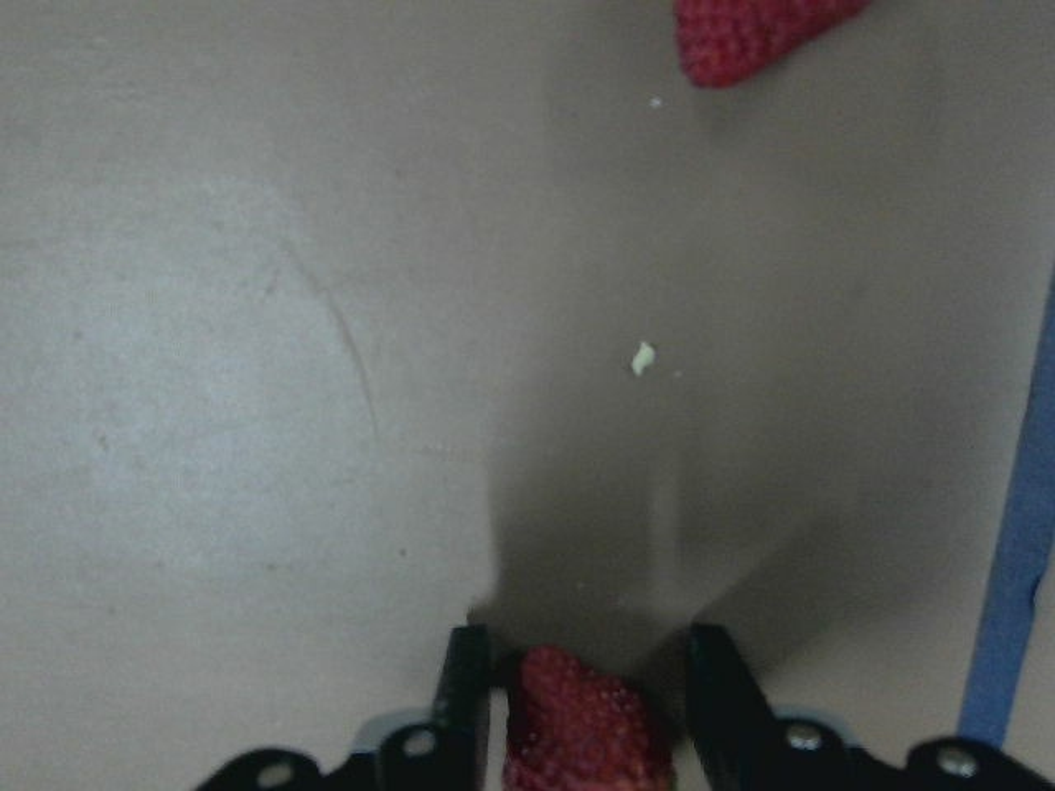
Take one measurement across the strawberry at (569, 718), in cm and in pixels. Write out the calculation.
Actual size ≈ 2.8 cm
Edge pixels: (510, 718), (656, 718)
Size in pixels = 656 − 510 = 146 px
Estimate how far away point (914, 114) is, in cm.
12.1
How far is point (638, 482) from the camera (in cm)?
14.3
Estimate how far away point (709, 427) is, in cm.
13.9
